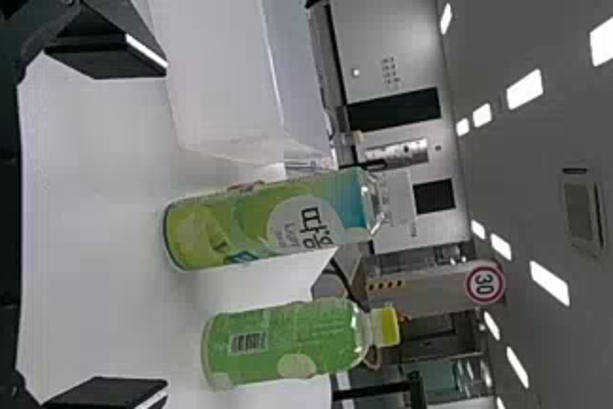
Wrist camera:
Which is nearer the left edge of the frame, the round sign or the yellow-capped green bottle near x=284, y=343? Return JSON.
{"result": "the yellow-capped green bottle"}
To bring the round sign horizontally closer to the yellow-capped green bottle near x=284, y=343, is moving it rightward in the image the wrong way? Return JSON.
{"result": "yes"}
